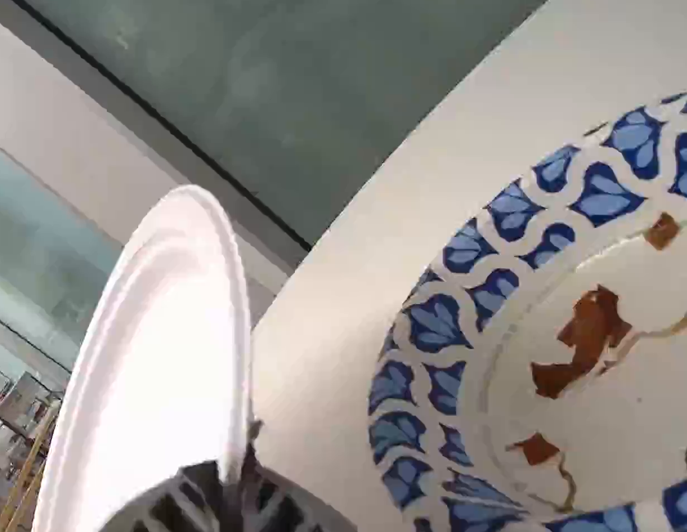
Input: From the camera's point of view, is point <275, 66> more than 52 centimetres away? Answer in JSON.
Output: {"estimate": true}
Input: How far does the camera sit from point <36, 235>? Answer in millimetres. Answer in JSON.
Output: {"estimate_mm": 1926}
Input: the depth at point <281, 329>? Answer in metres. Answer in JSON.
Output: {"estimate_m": 0.488}
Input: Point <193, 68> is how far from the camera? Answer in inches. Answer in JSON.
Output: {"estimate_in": 38.0}
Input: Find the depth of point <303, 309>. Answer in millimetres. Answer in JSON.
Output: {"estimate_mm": 480}
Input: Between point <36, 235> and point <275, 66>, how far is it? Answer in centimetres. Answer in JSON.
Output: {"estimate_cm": 148.2}
